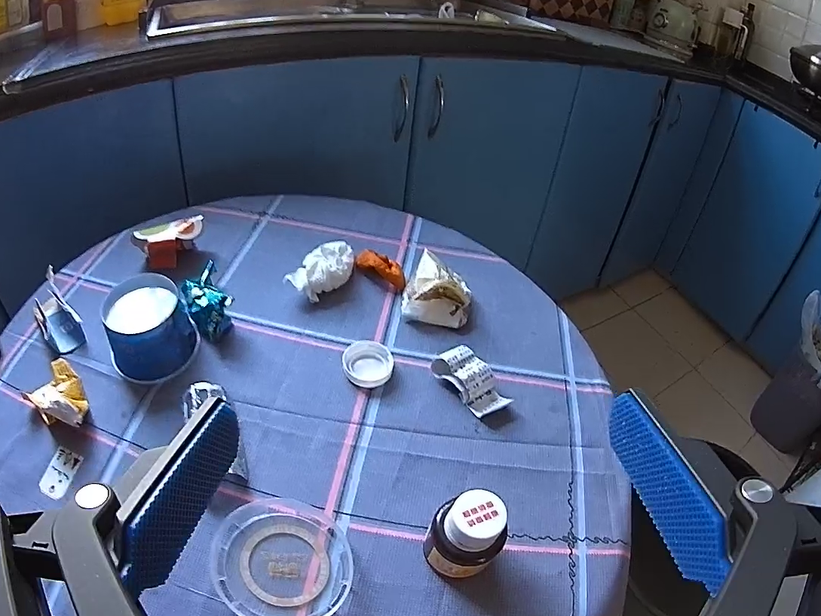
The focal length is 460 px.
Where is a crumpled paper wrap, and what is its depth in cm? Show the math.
Pixel: (437, 290)
Opposite edges: (409, 280), (470, 312)
Size in the image = √((470 - 409)² + (312 - 280)²) = 69 px
Real size ≈ 6.3 cm
Distance from the camera = focal length · real size / size in the image = 460 · 6.3 / 69 = 42.0 cm
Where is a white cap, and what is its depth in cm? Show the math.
Pixel: (368, 362)
Opposite edges: (342, 365), (394, 365)
Size in the image = 394 - 342 = 52 px
Real size ≈ 4.2 cm
Distance from the camera = focal length · real size / size in the image = 460 · 4.2 / 52 = 37.2 cm
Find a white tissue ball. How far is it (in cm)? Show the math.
Pixel: (324, 268)
Opposite edges: (307, 253), (341, 286)
Size in the image = √((341 - 307)² + (286 - 253)²) = 47 px
Real size ≈ 4.5 cm
Distance from the camera = focal length · real size / size in the image = 460 · 4.5 / 47 = 44.0 cm
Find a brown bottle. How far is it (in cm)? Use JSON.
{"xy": [466, 534], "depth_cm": 20.7}
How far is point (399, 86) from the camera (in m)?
0.685
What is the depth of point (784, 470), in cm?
92.7
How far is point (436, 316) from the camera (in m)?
0.415
